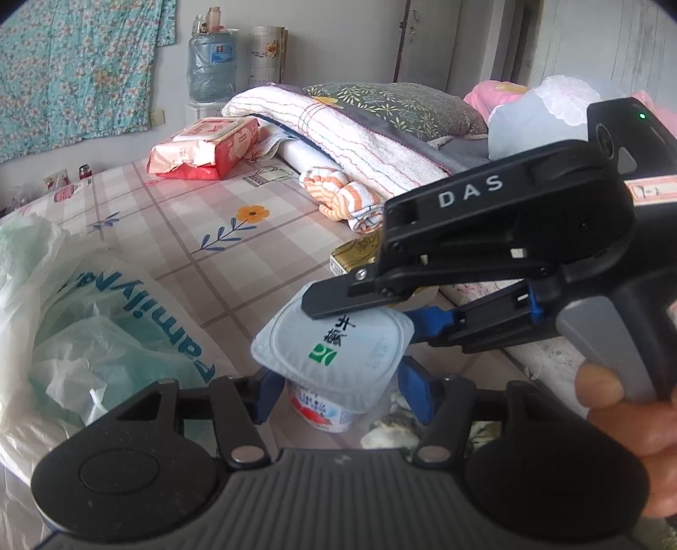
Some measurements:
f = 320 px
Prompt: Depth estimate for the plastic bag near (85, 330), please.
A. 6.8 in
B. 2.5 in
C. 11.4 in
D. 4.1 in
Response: D

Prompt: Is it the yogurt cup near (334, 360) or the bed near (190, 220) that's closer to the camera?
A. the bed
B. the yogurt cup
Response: B

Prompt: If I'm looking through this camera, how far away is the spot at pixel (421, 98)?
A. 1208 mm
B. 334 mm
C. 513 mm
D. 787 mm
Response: C

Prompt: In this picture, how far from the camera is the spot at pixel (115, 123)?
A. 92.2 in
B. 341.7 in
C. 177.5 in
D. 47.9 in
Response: D

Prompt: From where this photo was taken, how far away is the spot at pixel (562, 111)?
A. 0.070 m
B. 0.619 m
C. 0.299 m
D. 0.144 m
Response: C

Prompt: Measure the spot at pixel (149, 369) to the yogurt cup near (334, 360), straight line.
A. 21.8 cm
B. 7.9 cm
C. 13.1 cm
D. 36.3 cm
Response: B

